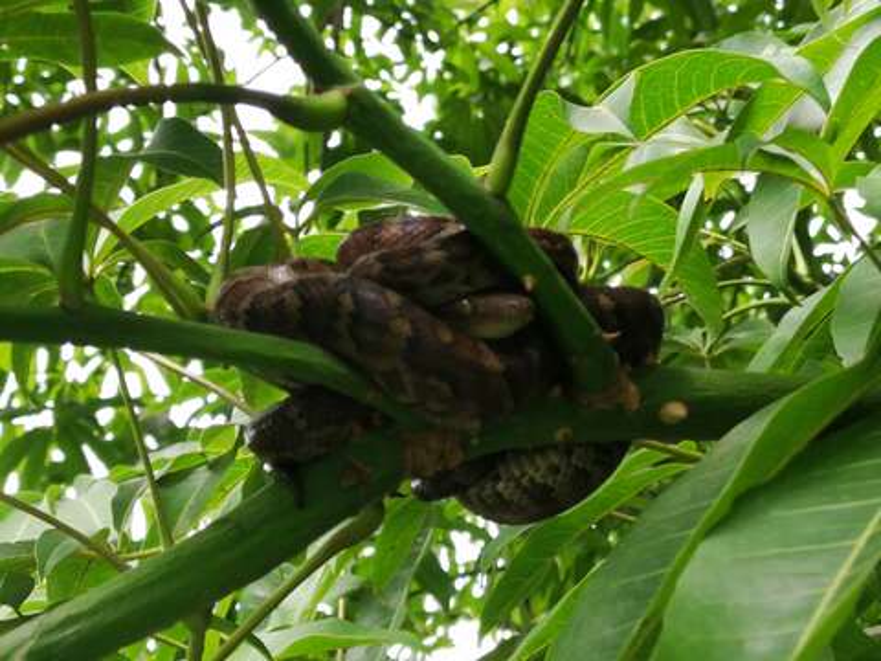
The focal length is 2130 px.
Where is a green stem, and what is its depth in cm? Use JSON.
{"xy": [144, 456], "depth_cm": 108.2}
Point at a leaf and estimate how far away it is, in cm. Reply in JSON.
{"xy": [197, 191], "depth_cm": 122.6}
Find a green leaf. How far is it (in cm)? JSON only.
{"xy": [568, 533], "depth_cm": 125.1}
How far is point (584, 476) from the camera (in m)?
1.080
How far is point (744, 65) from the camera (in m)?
1.076
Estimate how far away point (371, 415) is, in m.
0.987
